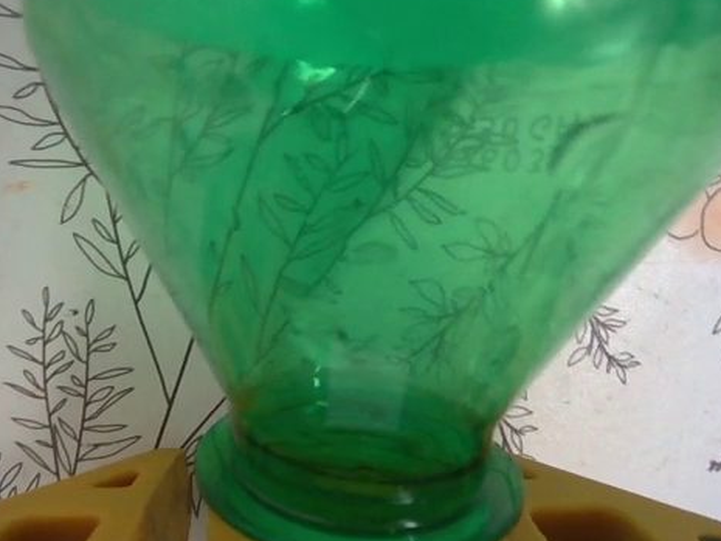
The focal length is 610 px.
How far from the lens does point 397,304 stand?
0.233 ft

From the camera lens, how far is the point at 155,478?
0.078m

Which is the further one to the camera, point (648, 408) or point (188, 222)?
point (648, 408)

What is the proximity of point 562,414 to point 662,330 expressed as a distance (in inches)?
0.80

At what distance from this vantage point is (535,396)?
0.325ft

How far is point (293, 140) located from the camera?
7.2cm

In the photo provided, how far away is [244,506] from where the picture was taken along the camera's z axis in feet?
0.201

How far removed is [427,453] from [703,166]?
0.200 ft

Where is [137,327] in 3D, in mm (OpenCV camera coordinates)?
(-33, 9, 88)

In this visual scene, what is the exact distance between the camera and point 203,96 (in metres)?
0.071

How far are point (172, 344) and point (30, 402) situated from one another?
0.93 inches

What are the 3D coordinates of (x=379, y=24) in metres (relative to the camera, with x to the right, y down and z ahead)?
(0.002, -0.029, 0.071)

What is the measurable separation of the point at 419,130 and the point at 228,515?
0.155 feet

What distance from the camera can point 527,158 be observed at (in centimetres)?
7.5

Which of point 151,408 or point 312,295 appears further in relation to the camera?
point 151,408

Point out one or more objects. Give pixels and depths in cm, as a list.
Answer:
- green bottle (355, 155): 7.2 cm

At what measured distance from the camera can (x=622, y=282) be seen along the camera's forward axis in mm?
97
